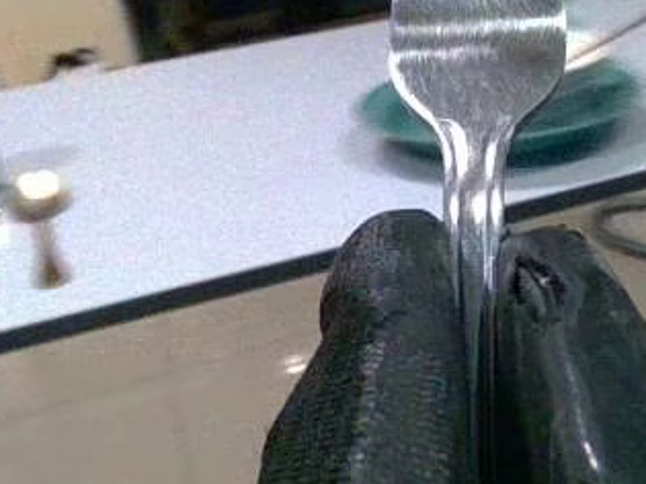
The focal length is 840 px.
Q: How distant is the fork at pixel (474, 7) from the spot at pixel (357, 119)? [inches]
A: approx. 22.6 inches
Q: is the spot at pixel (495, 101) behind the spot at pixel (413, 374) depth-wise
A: yes
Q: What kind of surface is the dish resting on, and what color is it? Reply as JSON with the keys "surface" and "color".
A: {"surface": "tabletop", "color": "white"}
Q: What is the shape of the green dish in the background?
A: Round and shallow
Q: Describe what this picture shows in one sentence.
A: A gripper with two dark fingers holds a shiny metal fork upright, with a white tabletop behind it holding a green dish and a blurry metal spoon.
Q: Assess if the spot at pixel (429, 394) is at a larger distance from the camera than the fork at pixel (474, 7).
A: no
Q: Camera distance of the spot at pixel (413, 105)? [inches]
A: approx. 4.5 inches
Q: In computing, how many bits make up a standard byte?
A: Eight bits
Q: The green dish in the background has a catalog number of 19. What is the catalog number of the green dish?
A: 19
